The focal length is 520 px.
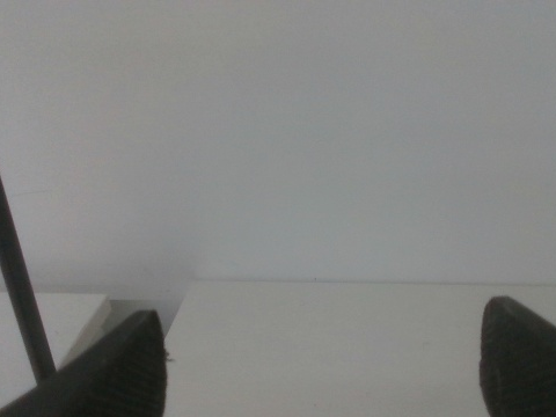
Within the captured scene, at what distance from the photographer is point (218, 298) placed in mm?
677

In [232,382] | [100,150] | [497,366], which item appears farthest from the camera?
[100,150]

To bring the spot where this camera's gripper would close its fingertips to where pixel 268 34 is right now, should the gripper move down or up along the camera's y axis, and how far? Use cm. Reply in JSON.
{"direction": "up", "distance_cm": 22.0}

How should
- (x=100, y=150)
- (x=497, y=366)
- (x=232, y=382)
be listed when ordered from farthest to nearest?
1. (x=100, y=150)
2. (x=232, y=382)
3. (x=497, y=366)

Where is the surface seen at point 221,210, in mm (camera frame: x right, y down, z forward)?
(-70, 2, 666)

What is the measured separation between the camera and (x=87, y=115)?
63.0cm

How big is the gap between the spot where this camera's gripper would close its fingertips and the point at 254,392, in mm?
433

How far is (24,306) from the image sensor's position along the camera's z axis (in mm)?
446

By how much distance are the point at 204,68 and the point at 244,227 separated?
20.1 centimetres

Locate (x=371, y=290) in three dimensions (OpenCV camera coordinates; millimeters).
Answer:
(120, 105, 670)

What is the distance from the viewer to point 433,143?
0.602 m

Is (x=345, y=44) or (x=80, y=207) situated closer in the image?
(x=345, y=44)

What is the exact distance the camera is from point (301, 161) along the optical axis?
2.059 ft

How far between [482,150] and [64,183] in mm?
508

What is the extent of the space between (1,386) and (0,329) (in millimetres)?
104

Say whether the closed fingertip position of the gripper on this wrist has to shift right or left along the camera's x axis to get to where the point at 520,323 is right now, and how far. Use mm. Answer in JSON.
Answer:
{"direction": "right", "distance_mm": 35}

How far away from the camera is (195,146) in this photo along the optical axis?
2.076ft

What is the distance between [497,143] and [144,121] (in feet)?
1.351

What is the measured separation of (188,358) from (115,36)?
1.182 feet

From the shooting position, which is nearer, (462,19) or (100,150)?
(462,19)

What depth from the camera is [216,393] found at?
1.725 ft

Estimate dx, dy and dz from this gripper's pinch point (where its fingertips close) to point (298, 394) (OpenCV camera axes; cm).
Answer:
(0.9, 15.2, 39.7)

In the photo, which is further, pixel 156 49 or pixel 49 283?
pixel 49 283

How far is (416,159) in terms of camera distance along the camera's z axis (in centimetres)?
61.2

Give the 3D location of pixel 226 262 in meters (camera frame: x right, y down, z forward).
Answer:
(-0.068, 0.071, 0.697)

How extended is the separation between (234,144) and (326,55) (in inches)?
5.86

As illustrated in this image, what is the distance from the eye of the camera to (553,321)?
59.2 centimetres
